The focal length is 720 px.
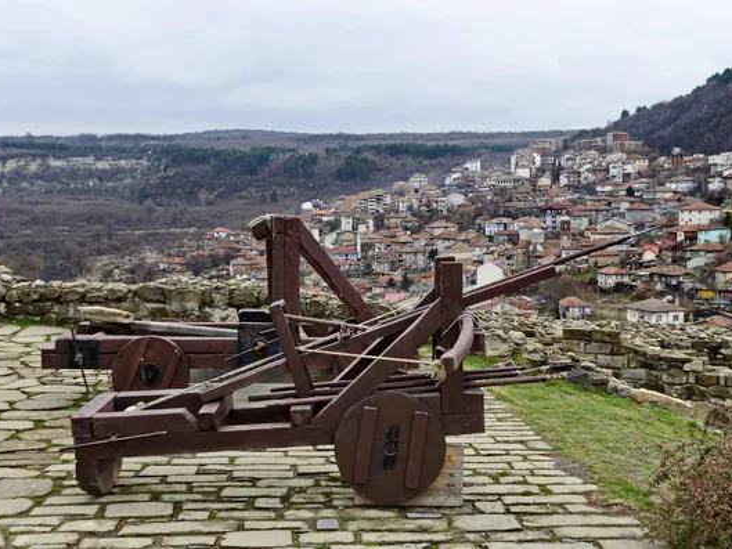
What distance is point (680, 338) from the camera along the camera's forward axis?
1116 centimetres

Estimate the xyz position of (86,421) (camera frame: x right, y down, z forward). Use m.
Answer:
(-1.43, 0.75, 3.66)

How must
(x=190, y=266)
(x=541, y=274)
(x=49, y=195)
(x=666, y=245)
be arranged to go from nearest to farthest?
1. (x=541, y=274)
2. (x=190, y=266)
3. (x=666, y=245)
4. (x=49, y=195)

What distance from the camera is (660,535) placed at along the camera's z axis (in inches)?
125

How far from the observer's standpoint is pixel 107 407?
3898 mm

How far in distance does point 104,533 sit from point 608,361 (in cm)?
780

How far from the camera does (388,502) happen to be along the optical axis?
3584mm

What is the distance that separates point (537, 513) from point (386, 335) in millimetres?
1252

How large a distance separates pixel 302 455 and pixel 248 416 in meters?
0.78

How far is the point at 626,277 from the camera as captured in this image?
137 ft

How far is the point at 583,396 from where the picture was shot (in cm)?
694

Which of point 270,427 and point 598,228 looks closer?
point 270,427

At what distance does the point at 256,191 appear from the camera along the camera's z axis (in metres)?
72.7

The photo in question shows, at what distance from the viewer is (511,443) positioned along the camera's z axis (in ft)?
16.1

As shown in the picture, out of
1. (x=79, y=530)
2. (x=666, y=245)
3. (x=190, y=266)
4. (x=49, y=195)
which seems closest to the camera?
(x=79, y=530)

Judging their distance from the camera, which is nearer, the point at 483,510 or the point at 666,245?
the point at 483,510

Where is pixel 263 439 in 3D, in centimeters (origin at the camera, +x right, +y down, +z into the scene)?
(-53, 85, 368)

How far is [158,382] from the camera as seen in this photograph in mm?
5427

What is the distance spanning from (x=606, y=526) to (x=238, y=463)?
2130 mm

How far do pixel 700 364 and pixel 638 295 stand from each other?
2930 cm

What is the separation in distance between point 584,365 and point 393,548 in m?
5.24

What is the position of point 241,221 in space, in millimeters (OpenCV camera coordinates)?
(-9292, -3921, 53370)
